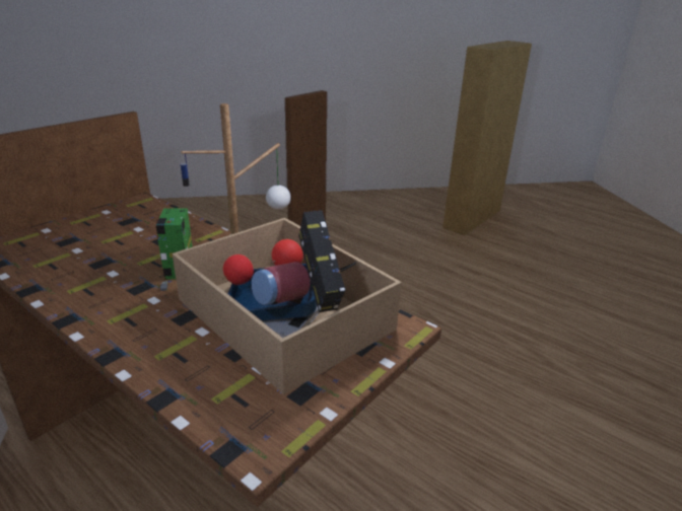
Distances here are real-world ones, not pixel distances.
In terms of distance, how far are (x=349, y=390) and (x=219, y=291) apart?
12.34 inches

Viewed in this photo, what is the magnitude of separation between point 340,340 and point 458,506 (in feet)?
2.875

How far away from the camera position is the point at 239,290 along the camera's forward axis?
1.192 metres

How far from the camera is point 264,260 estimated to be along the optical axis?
1303 millimetres

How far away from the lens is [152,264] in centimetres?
132.3

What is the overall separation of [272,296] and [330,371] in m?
0.182

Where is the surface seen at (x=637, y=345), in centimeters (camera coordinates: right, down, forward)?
(130.8, 39.7, 222.0)

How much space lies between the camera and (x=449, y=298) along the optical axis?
8.241ft

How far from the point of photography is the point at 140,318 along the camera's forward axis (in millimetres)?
1118

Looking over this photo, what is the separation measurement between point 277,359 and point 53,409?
4.043 ft

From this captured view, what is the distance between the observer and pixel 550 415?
6.071 feet

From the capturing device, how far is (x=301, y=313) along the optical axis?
1.068 m

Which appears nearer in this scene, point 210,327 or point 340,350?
point 340,350

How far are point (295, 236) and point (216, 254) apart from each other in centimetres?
19.9

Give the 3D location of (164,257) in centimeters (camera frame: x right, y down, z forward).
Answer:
(-41.7, 0.4, 122.9)

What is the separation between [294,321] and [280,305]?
52 mm

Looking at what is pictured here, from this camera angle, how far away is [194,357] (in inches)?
39.84

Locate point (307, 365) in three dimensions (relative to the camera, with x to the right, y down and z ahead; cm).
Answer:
(-6.2, 20.2, 94.0)

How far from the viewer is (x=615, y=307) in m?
2.475
